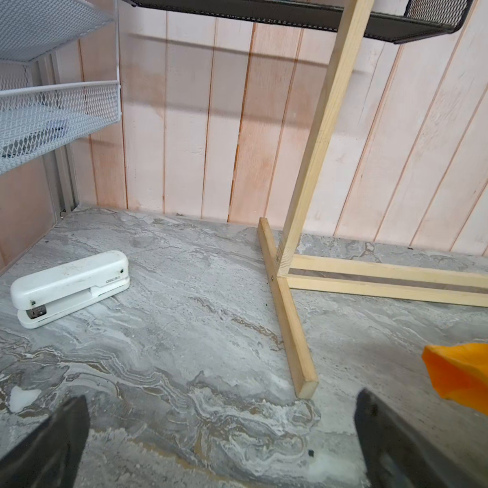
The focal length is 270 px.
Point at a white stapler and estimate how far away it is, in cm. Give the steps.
Location: (69, 287)
Edge pixels: (64, 263), (79, 309)
Span in the image = √((79 - 64)² + (309 - 263)²) = 48 px
Physical span ≈ 4.4 cm
Depth = focal length × physical span / span in the image = 270 × 4.4 / 48 = 24.8 cm
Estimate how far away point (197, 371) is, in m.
0.232
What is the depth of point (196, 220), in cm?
44.7
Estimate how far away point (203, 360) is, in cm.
24.0
